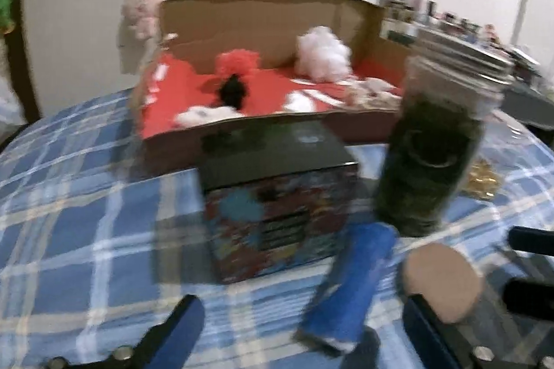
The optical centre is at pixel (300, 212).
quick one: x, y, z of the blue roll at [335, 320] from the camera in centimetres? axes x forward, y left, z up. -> (11.4, -1.4, -4.3)
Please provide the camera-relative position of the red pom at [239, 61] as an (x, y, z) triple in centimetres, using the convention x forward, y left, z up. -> (28.3, 7.7, 19.8)
